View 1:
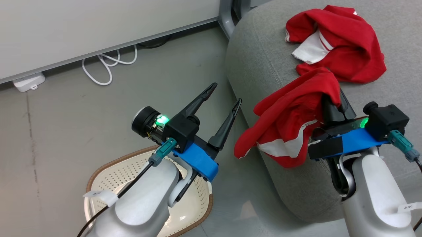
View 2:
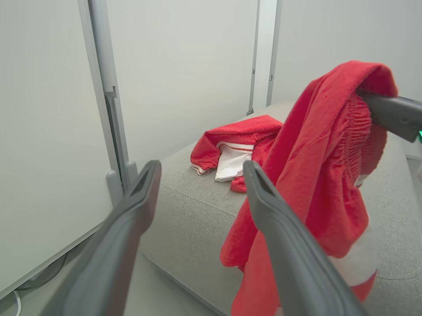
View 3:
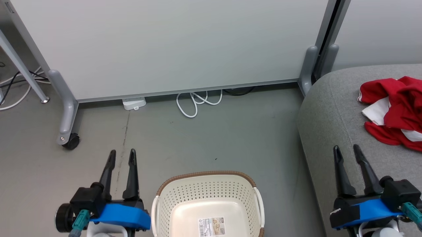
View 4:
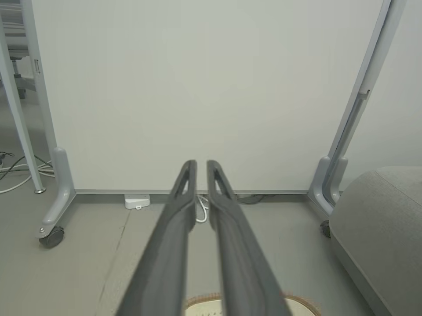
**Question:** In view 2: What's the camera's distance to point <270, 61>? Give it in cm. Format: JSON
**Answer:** {"result_cm": 132.2}

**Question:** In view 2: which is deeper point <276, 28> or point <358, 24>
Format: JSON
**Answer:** {"result": "point <276, 28>"}

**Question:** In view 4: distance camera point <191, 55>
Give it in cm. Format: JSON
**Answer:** {"result_cm": 59.9}

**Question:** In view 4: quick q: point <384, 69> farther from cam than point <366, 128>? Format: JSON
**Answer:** {"result": false}

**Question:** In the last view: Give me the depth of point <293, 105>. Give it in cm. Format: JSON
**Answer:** {"result_cm": 71.1}

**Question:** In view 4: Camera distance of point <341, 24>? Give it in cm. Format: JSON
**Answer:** {"result_cm": 60.4}

